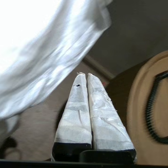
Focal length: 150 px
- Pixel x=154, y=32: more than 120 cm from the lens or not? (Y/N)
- N
